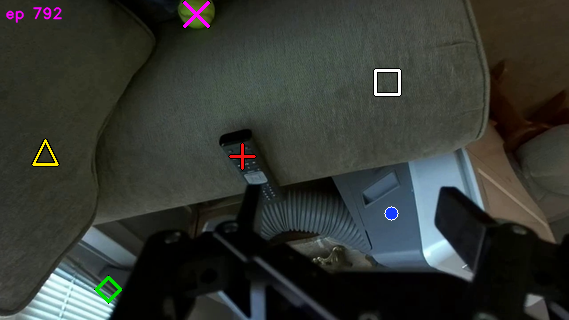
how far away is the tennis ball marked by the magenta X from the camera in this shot 558 mm
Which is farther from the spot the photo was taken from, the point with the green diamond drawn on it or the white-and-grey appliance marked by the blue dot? the point with the green diamond drawn on it
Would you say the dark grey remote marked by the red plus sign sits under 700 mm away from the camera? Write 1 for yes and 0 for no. 1
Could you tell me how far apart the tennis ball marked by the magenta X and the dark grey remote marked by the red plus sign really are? 265 mm
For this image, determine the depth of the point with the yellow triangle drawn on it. 444 mm
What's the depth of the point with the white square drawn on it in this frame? 489 mm
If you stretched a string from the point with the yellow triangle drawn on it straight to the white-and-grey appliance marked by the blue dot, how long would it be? 626 mm
